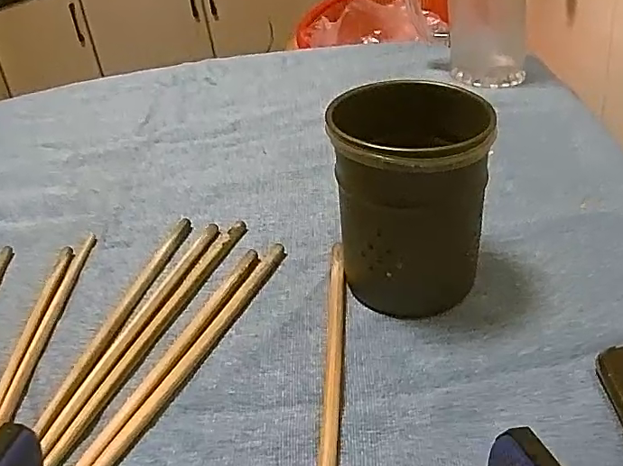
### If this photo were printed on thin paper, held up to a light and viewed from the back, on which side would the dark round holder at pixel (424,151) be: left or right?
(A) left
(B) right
A

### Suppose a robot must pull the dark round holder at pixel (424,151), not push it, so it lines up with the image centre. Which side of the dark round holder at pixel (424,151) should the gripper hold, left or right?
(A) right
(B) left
B

